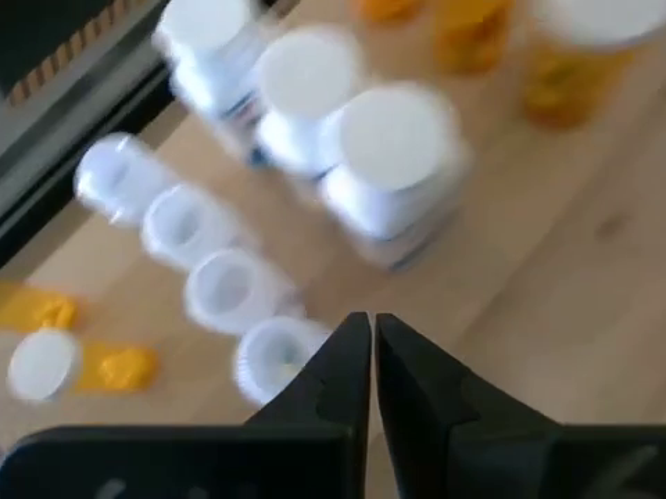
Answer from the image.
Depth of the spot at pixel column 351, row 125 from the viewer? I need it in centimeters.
That's 14.7 centimeters.
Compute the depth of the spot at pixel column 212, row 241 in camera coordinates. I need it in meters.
Approximately 0.174 meters.
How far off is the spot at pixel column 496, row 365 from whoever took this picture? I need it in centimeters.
23.6 centimeters or so.
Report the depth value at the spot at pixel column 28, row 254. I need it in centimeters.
Close to 30.3 centimeters.
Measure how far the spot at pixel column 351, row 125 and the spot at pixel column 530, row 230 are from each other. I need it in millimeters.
Around 109 millimeters, point to point.
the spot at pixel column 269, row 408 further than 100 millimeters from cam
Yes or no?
No.
